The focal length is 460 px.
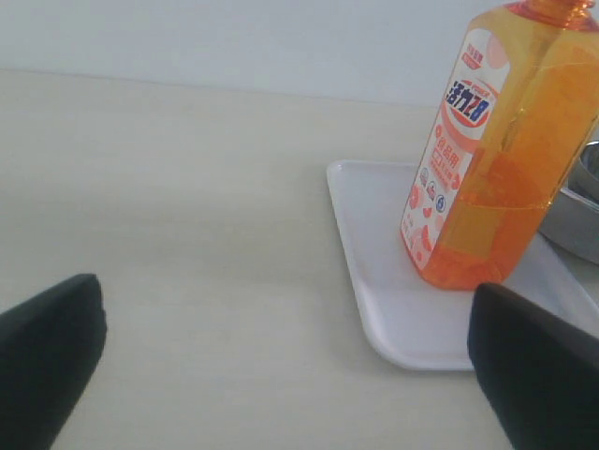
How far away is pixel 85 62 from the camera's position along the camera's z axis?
2.066 ft

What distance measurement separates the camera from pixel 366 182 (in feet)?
1.621

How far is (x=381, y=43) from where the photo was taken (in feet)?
2.088

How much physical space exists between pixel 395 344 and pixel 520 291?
130 mm

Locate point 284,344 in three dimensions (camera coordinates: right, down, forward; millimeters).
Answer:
(-9, 96, 314)

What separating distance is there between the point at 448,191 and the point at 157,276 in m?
0.225

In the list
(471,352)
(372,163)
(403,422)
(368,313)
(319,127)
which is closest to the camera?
(471,352)

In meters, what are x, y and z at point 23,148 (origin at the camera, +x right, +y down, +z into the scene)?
(-0.278, -0.056, 0.472)

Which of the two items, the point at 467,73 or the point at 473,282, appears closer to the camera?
the point at 467,73

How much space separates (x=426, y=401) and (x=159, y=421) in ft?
0.531

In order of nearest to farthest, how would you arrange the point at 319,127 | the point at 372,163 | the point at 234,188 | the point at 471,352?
the point at 471,352 < the point at 234,188 < the point at 372,163 < the point at 319,127

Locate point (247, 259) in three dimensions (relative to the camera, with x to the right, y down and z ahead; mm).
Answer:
(-41, 46, 378)

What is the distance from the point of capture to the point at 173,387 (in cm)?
28.0

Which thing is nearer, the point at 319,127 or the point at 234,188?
the point at 234,188

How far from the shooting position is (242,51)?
633 millimetres

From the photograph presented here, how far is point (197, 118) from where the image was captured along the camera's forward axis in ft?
1.879

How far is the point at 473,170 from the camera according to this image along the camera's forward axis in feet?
1.026

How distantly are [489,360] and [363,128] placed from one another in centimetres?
51.6

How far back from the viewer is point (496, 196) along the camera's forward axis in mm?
314

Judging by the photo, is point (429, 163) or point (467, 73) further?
point (429, 163)

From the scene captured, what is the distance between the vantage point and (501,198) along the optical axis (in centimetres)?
31.4

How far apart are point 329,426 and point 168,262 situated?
0.175 meters

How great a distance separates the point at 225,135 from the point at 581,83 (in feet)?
1.233
